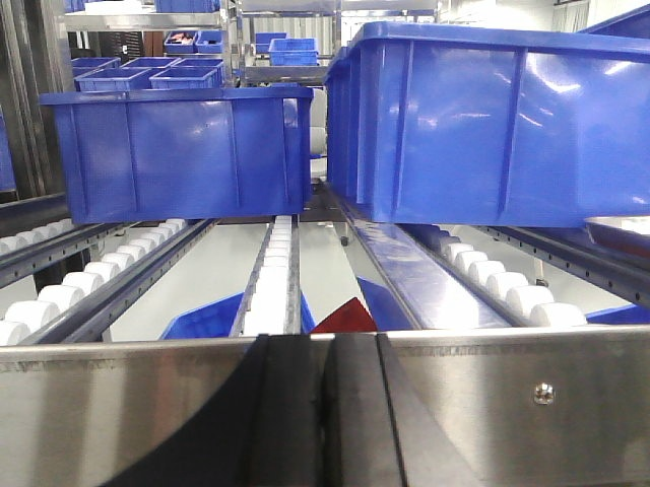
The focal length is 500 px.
Estimate the depth separation of the roller tracks seen at (508, 289) relative to pixel (549, 368).
=> My estimate is 15.1 cm.
Pixel (432, 207) and pixel (272, 456): which is further from the camera?
=> That would be pixel (432, 207).
Along the viewing direction, how far away is pixel (510, 465)?
=> Depth: 18.7 cm.
What's the z-distance of pixel (464, 446) from the camera?
=> 18.6 cm or so.
